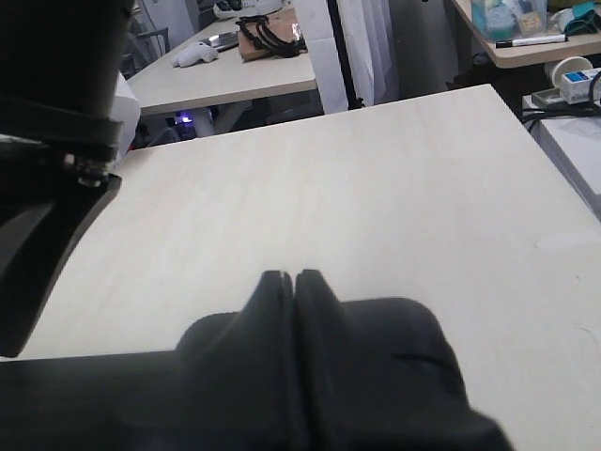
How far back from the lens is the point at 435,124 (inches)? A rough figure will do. Looks like 25 inches.
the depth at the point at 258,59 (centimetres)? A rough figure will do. The point at 258,59 sits about 156 centimetres away.
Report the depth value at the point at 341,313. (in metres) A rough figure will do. Around 0.09 metres.
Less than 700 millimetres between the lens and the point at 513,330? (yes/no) Yes
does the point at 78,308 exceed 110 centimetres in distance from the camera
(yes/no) No
